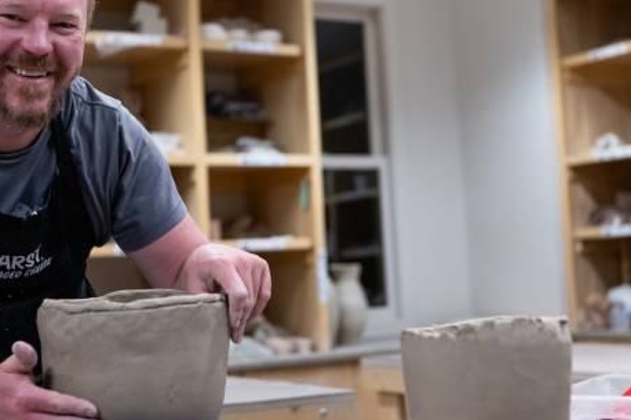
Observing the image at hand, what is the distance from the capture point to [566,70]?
4760 millimetres

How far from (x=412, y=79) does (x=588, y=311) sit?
1.45 m

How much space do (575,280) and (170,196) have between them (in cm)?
319

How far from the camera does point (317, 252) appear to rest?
4284 millimetres

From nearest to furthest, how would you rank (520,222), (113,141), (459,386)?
1. (459,386)
2. (113,141)
3. (520,222)

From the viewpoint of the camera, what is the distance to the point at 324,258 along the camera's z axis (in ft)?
14.2

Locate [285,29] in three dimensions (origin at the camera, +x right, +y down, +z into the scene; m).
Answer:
(-0.13, -0.77, 4.49)

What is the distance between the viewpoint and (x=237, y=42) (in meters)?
4.20

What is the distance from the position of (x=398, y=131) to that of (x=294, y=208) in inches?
37.4

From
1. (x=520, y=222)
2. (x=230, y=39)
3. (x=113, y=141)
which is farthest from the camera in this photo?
(x=520, y=222)

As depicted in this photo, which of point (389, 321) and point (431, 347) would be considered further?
point (389, 321)

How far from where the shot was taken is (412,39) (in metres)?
5.25

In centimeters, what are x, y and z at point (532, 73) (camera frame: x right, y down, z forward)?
(101, -63, 491)

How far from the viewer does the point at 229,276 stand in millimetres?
1498

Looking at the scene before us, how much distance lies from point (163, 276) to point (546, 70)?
11.1 ft

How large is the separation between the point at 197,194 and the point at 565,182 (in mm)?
1690

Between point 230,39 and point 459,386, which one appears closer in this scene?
point 459,386

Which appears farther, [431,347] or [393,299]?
[393,299]

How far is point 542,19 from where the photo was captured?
15.8 ft

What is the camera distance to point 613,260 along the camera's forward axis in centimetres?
487

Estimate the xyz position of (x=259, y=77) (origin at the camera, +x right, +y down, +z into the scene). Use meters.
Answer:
(-0.25, -0.59, 4.65)

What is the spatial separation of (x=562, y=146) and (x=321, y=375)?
155cm

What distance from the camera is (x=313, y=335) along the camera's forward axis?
170 inches
